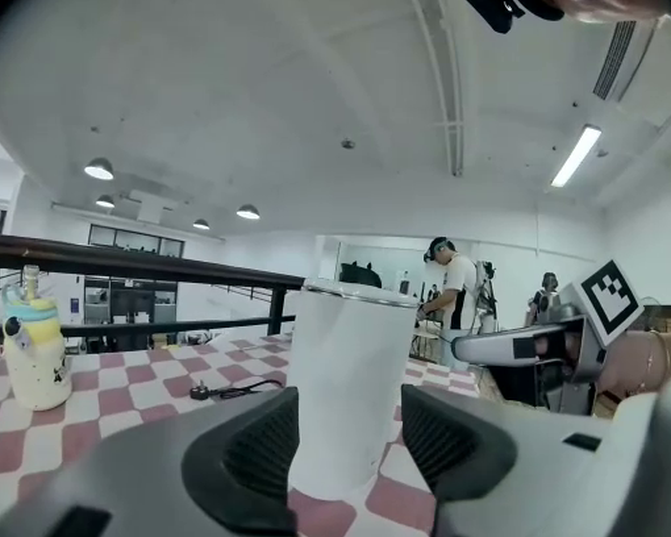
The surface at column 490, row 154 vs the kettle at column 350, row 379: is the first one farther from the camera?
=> Yes
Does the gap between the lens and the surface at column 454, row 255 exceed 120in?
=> No
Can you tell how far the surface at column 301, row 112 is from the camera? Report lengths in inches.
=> 105.9in
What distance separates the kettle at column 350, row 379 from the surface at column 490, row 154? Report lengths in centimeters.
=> 391.3cm
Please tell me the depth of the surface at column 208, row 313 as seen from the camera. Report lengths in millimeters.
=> 6774mm
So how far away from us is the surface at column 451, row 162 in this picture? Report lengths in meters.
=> 2.942m
